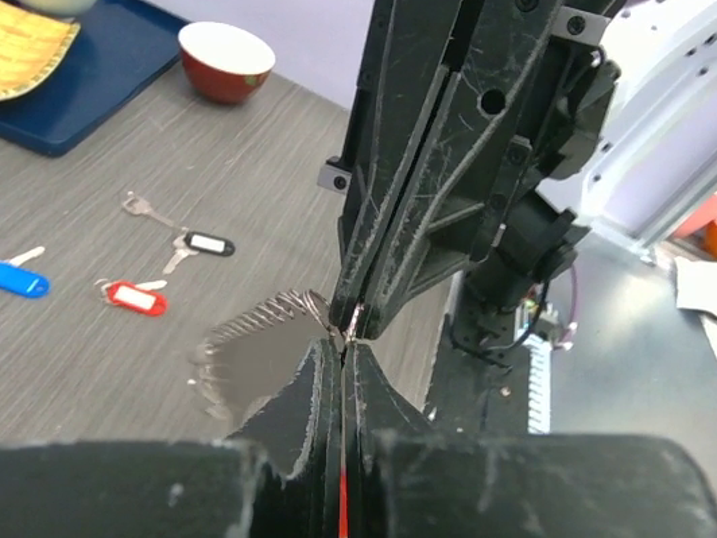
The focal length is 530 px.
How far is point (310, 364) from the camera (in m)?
0.120
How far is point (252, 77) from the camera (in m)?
0.631
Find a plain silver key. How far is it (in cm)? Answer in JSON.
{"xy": [183, 251], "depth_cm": 49.8}
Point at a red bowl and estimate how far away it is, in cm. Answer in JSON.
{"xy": [229, 49], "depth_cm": 68.6}
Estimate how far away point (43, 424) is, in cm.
35.7
